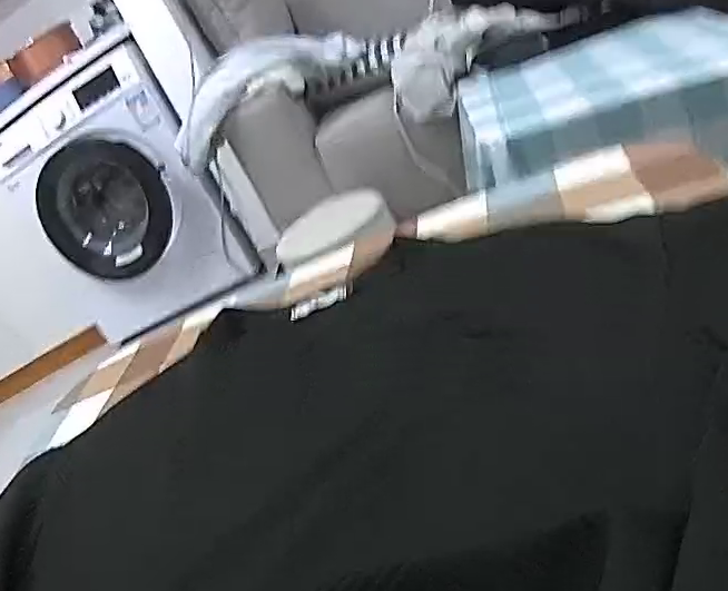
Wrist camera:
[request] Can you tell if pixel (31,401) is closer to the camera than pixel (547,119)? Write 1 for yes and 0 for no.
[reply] 0
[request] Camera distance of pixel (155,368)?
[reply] About 2.3 ft.
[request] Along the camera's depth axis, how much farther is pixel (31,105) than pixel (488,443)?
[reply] About 7.0 ft.
